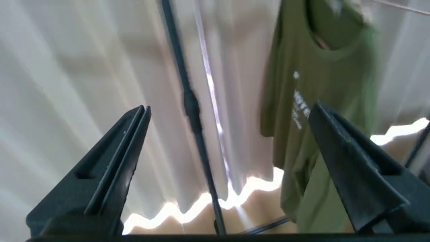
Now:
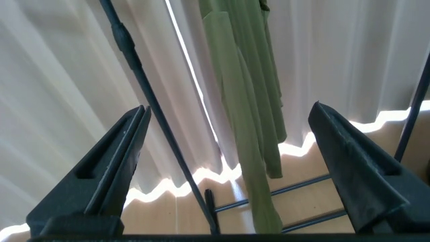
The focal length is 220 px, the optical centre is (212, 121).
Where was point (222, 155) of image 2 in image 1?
[229, 181]
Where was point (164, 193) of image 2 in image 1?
[168, 218]
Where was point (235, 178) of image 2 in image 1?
[241, 204]
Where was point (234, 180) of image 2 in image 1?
[240, 206]
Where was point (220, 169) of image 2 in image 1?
[226, 195]
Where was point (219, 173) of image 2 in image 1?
[225, 199]
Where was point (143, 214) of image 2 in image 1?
out of view
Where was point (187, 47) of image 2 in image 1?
[214, 83]
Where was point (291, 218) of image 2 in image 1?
out of view
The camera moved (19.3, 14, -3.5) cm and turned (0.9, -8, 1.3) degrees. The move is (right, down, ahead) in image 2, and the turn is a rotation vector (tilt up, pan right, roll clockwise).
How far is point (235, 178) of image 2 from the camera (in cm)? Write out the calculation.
In image 1: (241, 204)
Lens distortion: small
Without the rotation = (241, 204) rotated by (-0.9, 8, -1.3) degrees = (275, 209)
Parallax in x = 275 - 235 = 40 px
Pixels from centre = 275 - 212 = 63 px
Depth = (focal length * move right - pixels from centre * move ahead) / parallax = (220 * 19.3 - 63 * (-3.5)) / 40 = (4246 - (-220.5)) / 40 = 4466.5 / 40 = 111.7 cm
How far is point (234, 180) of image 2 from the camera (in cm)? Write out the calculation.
In image 1: (240, 206)
Lens distortion: small
Without the rotation = (240, 206) rotated by (-0.9, 8, -1.3) degrees = (274, 211)
Parallax in x = 274 - 234 = 40 px
Pixels from centre = 274 - 212 = 62 px
Depth = (focal length * move right - pixels from centre * move ahead) / parallax = (220 * 19.3 - 62 * (-3.5)) / 40 = (4246 - (-217)) / 40 = 4463 / 40 = 111.6 cm
